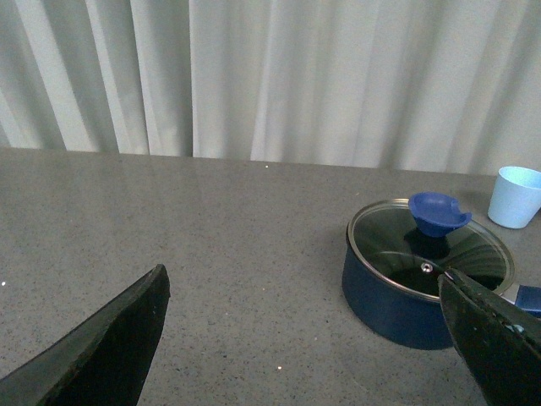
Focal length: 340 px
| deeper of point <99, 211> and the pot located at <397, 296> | point <99, 211> |
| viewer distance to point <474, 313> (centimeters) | 8.5 |
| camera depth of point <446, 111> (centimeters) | 65.2 |
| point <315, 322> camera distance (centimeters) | 37.6 |
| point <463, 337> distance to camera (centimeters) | 8.9 |
